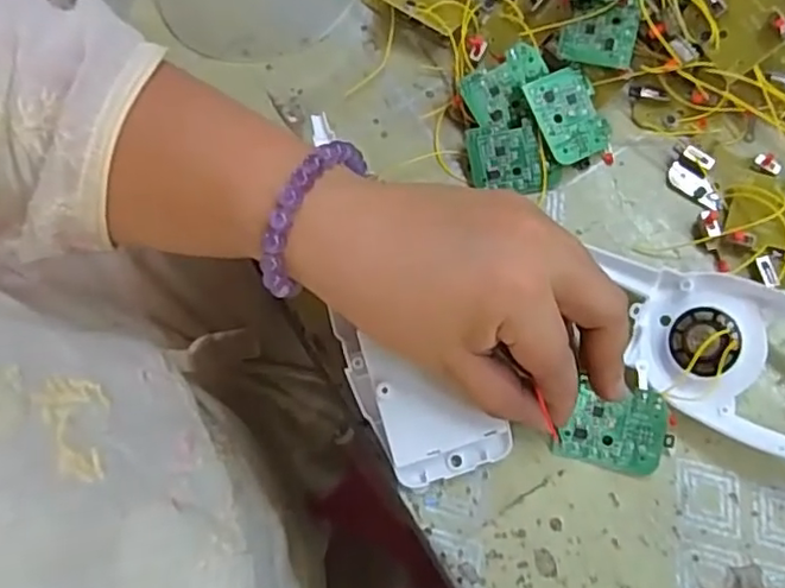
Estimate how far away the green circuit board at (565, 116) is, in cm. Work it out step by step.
Edge pixels: (550, 73), (587, 160)
True size ≈ 4.5 cm
Size in pixels = √((587 - 550)² + (160 - 73)²) = 95 px
Focal length ≈ 700 px
Depth = focal length · true size / size in pixels = 700 · 4.5 / 95 = 33.2 cm
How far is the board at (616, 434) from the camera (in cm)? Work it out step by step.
Edge pixels: (558, 427), (662, 456)
True size ≈ 4.4 cm
Size in pixels = √((662 - 558)² + (456 - 427)²) = 108 px
Depth = focal length · true size / size in pixels = 700 · 4.4 / 108 = 28.5 cm
